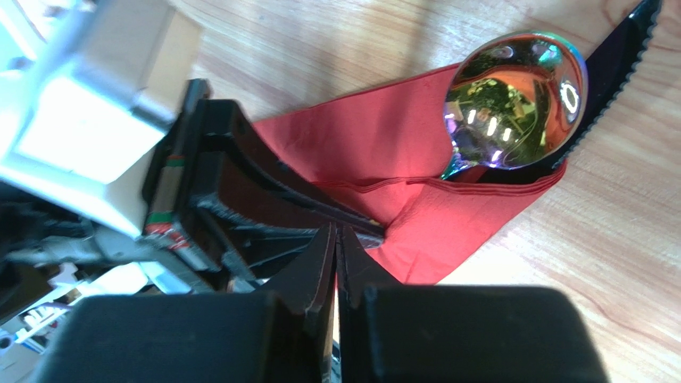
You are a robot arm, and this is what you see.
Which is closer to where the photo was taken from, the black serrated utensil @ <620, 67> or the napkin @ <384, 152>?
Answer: the black serrated utensil
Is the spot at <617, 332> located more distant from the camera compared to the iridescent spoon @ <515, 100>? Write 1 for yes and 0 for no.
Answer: 1
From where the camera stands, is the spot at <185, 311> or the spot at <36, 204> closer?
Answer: the spot at <185, 311>
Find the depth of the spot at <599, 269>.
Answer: approx. 0.142 m
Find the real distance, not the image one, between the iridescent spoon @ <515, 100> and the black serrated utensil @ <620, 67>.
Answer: approx. 0.029 m
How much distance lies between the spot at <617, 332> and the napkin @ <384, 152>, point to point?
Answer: approx. 0.134 m
